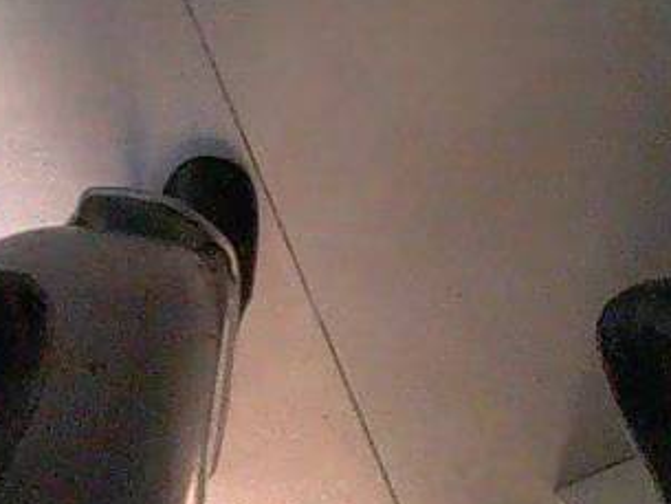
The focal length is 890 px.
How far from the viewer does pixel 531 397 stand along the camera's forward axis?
625mm

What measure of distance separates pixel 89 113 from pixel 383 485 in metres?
0.32

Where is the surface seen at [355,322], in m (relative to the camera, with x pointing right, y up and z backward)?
(0.012, -0.047, -0.605)

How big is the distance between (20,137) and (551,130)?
0.34m

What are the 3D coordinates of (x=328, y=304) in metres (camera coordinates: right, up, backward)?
(-0.006, -0.035, -0.601)

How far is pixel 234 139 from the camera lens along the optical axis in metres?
0.57

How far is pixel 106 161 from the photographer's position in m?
0.57

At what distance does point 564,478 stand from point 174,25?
15.87 inches

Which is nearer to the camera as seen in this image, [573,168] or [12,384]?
[12,384]

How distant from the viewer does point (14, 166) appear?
55.9cm

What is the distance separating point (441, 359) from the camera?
0.61 metres

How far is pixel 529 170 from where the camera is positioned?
598 millimetres

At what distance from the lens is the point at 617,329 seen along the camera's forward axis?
10.2cm

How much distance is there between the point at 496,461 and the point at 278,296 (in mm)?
190

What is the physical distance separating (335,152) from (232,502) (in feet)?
0.82

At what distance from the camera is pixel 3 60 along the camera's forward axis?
1.800 ft

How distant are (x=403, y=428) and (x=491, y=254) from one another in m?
0.13

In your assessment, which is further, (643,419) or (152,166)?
(152,166)

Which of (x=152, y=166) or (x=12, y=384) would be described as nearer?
(x=12, y=384)

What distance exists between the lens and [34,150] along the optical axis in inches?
22.02

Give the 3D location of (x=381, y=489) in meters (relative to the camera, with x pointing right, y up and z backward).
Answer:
(0.031, -0.164, -0.629)
